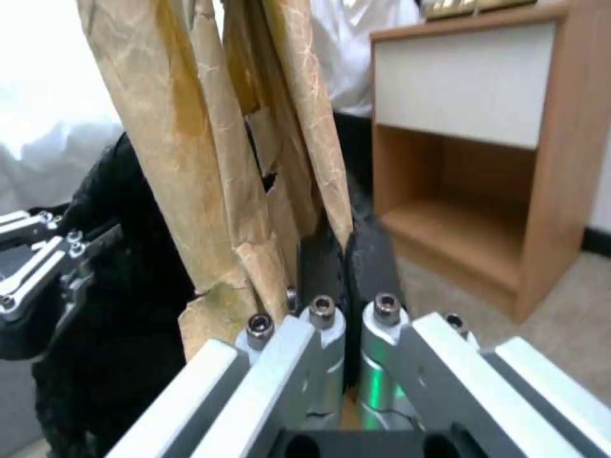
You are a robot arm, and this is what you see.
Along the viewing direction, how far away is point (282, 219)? about 0.142 m
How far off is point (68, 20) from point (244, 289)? about 0.539 m
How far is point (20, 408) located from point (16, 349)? about 0.515 m
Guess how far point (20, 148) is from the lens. about 0.439 m
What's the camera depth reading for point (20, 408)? about 0.543 m
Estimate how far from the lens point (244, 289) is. about 0.131 m
